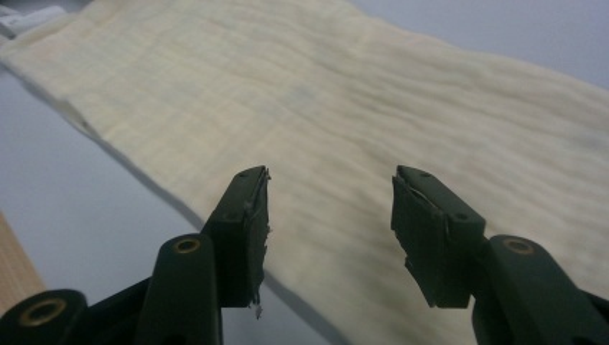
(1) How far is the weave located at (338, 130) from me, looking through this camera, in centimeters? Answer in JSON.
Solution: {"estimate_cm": 15.3}
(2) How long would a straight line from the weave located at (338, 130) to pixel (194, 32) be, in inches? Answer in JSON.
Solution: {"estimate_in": 4.5}
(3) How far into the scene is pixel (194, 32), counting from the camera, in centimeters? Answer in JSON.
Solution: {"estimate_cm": 19.1}
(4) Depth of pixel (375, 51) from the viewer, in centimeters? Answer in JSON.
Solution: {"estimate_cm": 17.4}
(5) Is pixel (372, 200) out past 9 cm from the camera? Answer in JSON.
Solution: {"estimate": true}
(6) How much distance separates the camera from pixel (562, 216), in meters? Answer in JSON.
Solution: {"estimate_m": 0.127}
